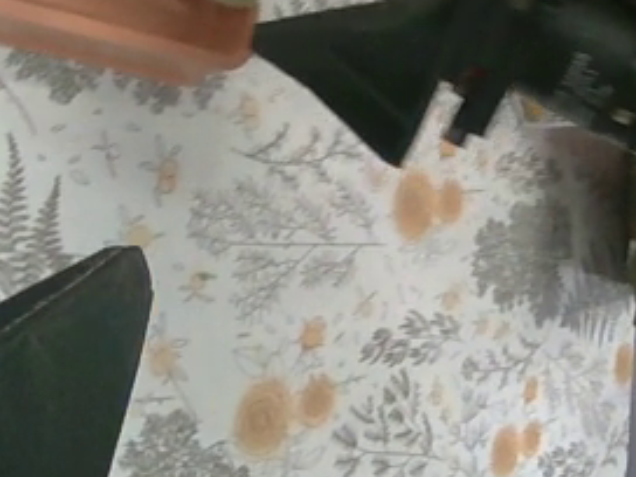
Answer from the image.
Depth of point column 199, row 286 from the viewer? Give it in millimeters.
Answer: about 465mm
Need depth of point column 389, row 111 from the camera. Give it in millimeters.
Answer: about 347mm
Where along the depth axis is point column 396, row 80, counting from the camera? Give it in millimeters.
Answer: about 336mm
Tell me which of point column 349, row 281 and point column 139, row 52 is more distant from the lens.
Answer: point column 349, row 281
Distance of point column 389, row 111 relative to point column 199, row 286? Give it in millimeters.
Answer: about 162mm
Measure how far point column 349, row 281 and point column 396, row 80 are from each other. Give it in millimeters.
Answer: about 228mm
